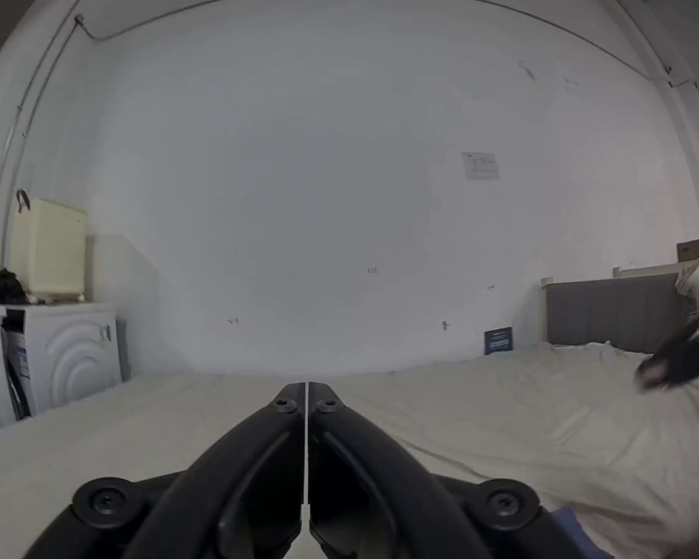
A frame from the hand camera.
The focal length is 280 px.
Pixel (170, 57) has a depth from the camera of 1.23 meters.
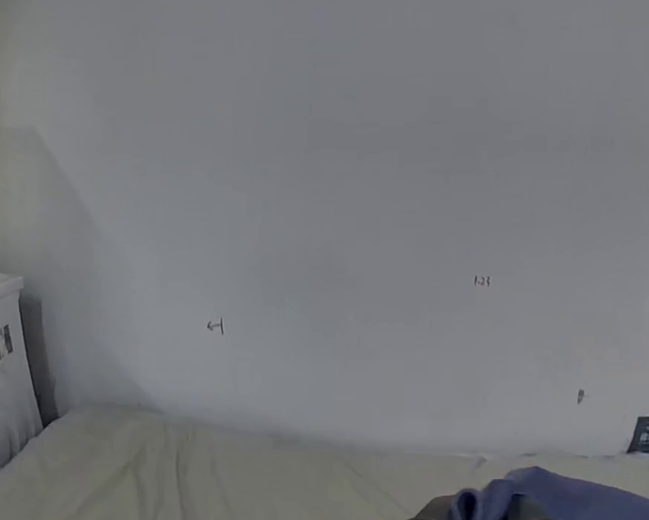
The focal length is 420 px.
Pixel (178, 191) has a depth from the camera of 1.03 meters.
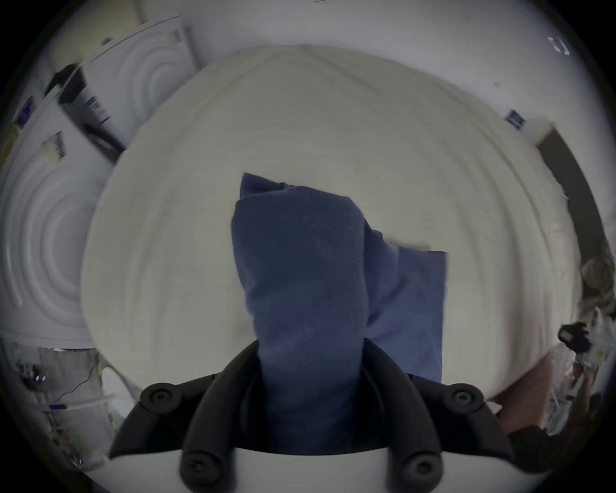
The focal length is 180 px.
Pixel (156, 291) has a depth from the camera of 0.19 meters.
